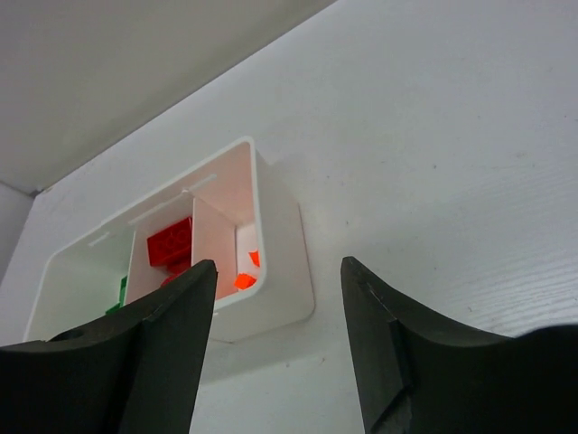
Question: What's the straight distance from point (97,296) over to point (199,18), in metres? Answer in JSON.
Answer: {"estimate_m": 0.411}

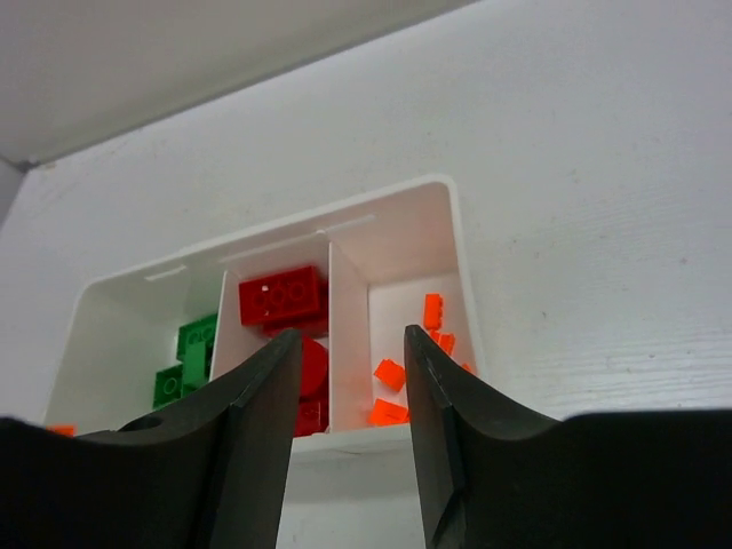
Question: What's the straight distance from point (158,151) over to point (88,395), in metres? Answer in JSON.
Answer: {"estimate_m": 0.353}

